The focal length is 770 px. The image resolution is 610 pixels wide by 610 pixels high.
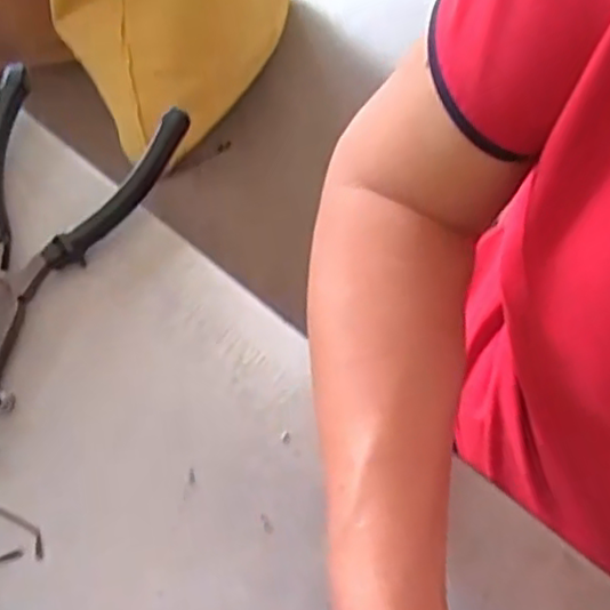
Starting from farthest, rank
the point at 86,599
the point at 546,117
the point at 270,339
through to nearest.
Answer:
the point at 270,339, the point at 86,599, the point at 546,117

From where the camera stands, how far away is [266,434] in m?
0.357

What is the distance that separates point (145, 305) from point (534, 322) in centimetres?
18.4

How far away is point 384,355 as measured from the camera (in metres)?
0.294

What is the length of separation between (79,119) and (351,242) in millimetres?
1230

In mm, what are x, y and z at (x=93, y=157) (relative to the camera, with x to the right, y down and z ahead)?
(-414, -289, 1479)

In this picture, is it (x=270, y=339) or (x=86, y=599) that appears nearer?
(x=86, y=599)

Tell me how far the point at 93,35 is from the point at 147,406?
964 mm

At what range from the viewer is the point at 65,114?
139.2 cm

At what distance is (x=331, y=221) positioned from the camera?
322 millimetres

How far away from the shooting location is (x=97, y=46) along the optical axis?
3.872 feet

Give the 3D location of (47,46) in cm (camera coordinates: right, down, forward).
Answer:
(-42.9, -43.1, 125.2)

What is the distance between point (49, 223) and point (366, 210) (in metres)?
0.173

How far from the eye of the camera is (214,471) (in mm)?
352

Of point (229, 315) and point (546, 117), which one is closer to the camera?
point (546, 117)

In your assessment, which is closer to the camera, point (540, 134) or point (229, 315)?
point (540, 134)

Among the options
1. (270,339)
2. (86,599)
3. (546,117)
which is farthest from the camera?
(270,339)

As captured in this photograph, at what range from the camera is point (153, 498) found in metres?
0.348

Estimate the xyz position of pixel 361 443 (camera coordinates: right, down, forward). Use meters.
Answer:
(0.020, 0.049, 0.276)

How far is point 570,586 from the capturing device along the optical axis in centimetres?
33.0

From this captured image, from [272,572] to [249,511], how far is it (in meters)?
0.028

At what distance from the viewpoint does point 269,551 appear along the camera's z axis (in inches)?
13.34

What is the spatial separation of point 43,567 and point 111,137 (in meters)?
1.244
